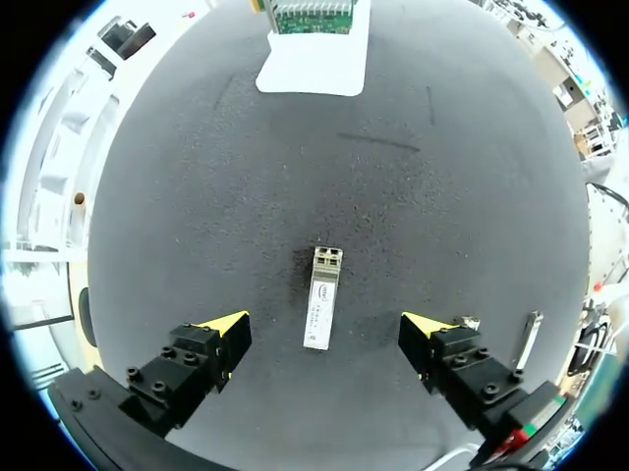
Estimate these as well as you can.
Estimate the distance between the camera and the optical module near [323, 299].
Answer: As far as I can tell, the optical module near [323, 299] is 10.6 cm from the camera.
Which is closer to the camera if you compare the point at [200, 356] and the point at [287, 129]?
Answer: Comparing the point at [200, 356] and the point at [287, 129], the smaller distance from the camera belongs to the point at [200, 356].
Tell me how far into the scene the point at [191, 156] sits, measured from the camera.
Answer: The estimated depth of the point at [191, 156] from the camera is 12.2 cm.
From where this photo was taken, how far away is the point at [245, 292]?
Answer: The camera sees the point at [245, 292] at a depth of 11.4 cm.
